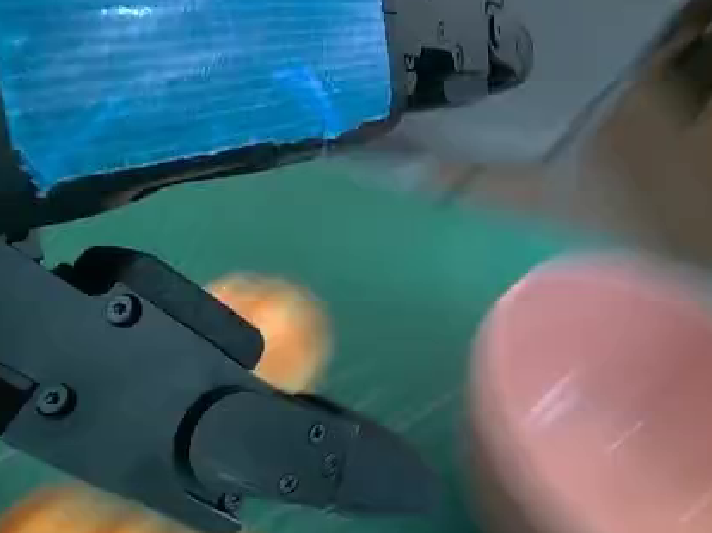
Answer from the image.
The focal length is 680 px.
**Question:** Distance, the bowl at <678, 468> to the spot at pixel <61, 528>? Roughly is fine. Answer in a sentence.
**Answer:** They're about 31 centimeters apart.

**Question:** I'd like to know the distance between the spot at pixel <121, 231> and the spot at pixel <401, 140>. Roughly is fine. Tell me briefly.
**Answer:** Roughly 80 centimeters.

**Question:** Depth to the bowl at <678, 468>, please. Roughly is fine. Tell me briefly.
**Answer:** 37 centimeters, roughly.

**Question:** Does the spot at pixel <640, 305> fall at a range of less than 20 centimeters from the camera? (yes/no)
**Answer:** No

